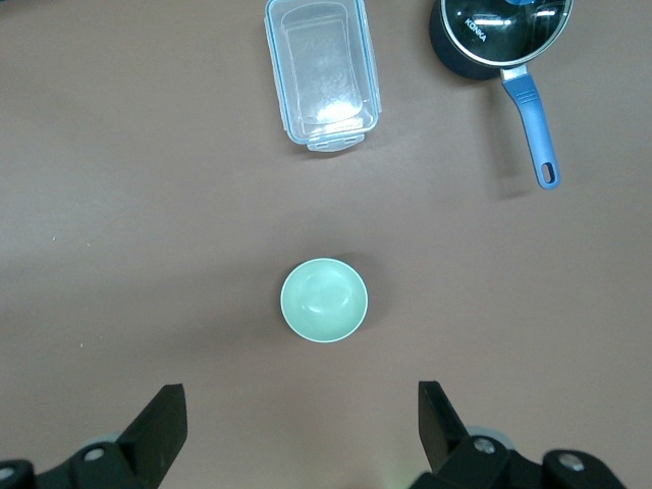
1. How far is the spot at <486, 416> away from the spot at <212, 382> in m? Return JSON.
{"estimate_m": 0.476}
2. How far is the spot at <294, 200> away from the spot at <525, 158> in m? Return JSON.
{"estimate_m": 0.370}
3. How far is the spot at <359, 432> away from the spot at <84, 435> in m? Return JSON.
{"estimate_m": 0.489}
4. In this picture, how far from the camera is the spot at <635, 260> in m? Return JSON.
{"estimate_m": 0.633}
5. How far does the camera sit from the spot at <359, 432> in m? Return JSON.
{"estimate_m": 0.684}
